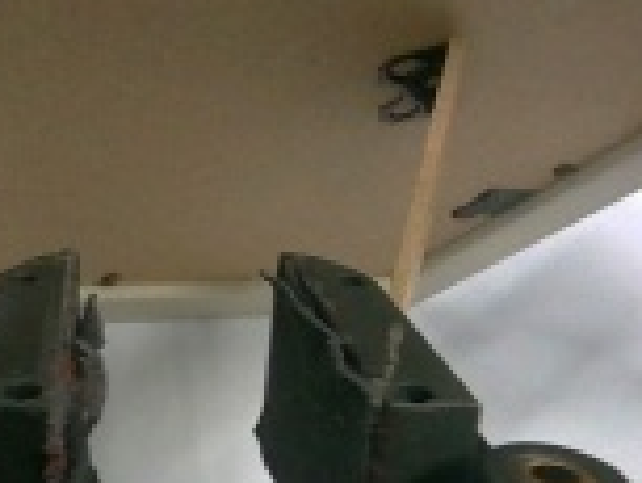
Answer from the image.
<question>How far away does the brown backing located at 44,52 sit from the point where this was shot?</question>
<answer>5.6 in</answer>
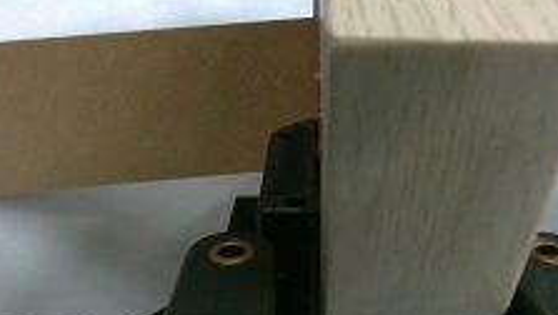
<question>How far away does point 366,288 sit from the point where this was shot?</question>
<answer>2.6 in</answer>
